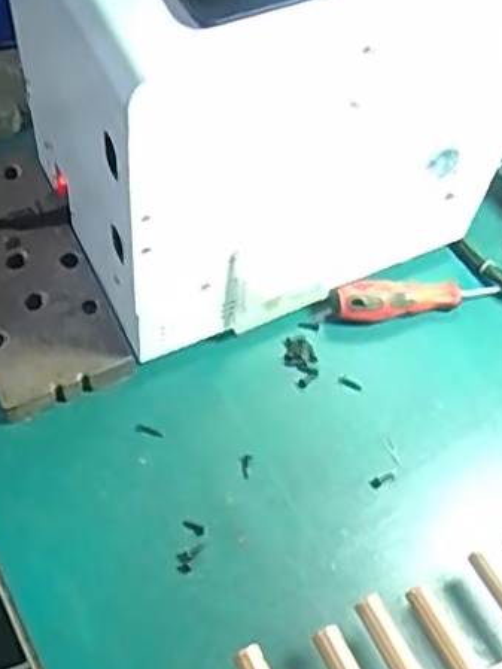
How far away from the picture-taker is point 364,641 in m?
0.556

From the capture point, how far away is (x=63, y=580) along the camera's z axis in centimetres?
56.9

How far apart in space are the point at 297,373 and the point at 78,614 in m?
0.239

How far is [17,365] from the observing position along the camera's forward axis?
0.628m

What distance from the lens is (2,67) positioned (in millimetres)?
1083

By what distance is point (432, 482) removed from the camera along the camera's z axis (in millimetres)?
626

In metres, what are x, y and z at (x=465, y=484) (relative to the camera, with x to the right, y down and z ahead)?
(0.158, 0.111, 0.626)

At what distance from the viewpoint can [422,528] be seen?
60.4cm

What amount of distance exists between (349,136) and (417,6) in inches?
3.31

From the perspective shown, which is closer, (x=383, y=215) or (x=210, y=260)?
(x=210, y=260)

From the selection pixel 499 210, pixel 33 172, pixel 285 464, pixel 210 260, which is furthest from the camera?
pixel 499 210

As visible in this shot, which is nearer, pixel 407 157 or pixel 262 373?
pixel 407 157

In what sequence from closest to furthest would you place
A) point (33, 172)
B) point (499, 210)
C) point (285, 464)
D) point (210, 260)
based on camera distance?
point (210, 260) < point (285, 464) < point (33, 172) < point (499, 210)

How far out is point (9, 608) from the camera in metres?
0.553

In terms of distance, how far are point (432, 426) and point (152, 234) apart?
0.903 ft

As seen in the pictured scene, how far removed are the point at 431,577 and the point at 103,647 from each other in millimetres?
228

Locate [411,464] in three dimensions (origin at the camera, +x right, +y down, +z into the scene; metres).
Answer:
(0.119, 0.096, 0.631)

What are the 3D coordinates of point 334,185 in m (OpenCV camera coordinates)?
(0.055, -0.098, 0.559)

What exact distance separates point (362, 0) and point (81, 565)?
39.8 centimetres

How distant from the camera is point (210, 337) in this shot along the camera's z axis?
655 mm

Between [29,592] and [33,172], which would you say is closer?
[29,592]

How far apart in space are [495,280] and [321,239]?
0.645 ft

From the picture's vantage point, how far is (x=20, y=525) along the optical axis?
592 mm
